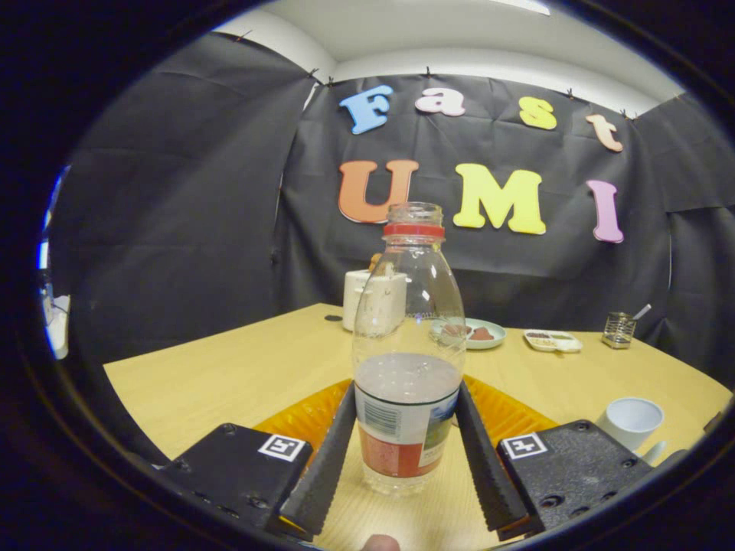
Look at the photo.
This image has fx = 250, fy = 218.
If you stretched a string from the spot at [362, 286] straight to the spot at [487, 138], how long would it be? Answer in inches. 32.9
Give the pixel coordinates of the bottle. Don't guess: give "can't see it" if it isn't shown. [408, 328]
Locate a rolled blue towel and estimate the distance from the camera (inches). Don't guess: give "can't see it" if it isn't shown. can't see it
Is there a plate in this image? Yes.
